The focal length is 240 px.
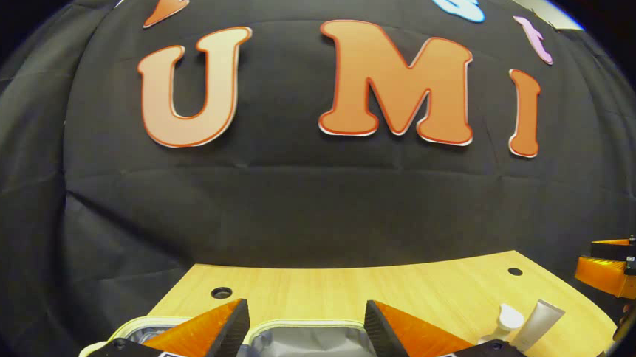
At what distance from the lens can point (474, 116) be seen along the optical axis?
1.605ft

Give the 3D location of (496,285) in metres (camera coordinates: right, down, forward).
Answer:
(0.480, 0.295, 0.424)

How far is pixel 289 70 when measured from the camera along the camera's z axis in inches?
17.49

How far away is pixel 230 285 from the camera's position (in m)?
0.491

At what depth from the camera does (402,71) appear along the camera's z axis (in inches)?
17.68

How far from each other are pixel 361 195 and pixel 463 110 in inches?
14.09

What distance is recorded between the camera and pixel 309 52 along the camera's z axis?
0.439 metres

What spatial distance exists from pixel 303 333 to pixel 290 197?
31.6 centimetres

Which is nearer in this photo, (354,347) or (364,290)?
(354,347)

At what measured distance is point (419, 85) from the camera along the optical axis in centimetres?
45.7

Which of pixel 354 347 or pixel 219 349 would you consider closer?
pixel 219 349

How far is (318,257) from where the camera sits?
0.570 metres

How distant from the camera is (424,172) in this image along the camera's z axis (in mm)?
525

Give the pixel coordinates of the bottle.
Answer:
[507,319]

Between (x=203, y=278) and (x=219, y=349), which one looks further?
(x=203, y=278)

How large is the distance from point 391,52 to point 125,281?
99.4cm

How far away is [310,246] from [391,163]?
29.8 cm

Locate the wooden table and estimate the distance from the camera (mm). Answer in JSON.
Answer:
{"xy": [428, 285], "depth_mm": 480}

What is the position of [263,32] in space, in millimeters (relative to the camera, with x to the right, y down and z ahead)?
(-115, -382, 422)
